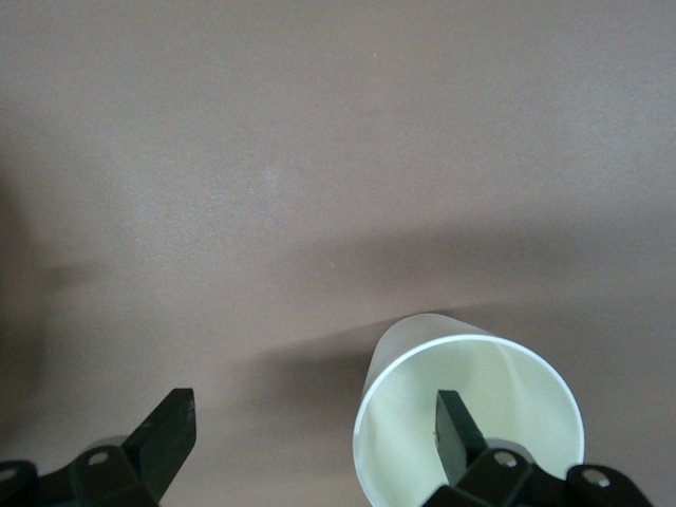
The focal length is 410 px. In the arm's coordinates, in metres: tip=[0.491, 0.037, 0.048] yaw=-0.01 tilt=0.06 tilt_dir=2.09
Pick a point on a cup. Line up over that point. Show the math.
Cup: at (520, 401)
Going straight down, the gripper lands at: (325, 369)
Gap right in the picture: about 0.091 m
Gap up in the picture: about -0.006 m
Picture right, in the arm's axes = (cos(yaw), sin(yaw)) = (cos(-0.01), sin(-0.01)) = (1.000, -0.010)
Picture up, in the arm's axes = (-sin(yaw), cos(yaw)) = (0.010, 1.000)
Move = gap right * picture right + gap up * picture up = 0.091 * (1.000, -0.010) + (-0.006) * (0.010, 1.000) = (0.091, -0.007) m
Goal = tip + move = (0.491, 0.037) + (0.091, -0.007) = (0.582, 0.030) m
Length of the move = sqrt(0.091^2 + (-0.007)^2) = 0.091 m
Lined up before moving (within 0.02 m)? 0.091 >= 0.02, so no
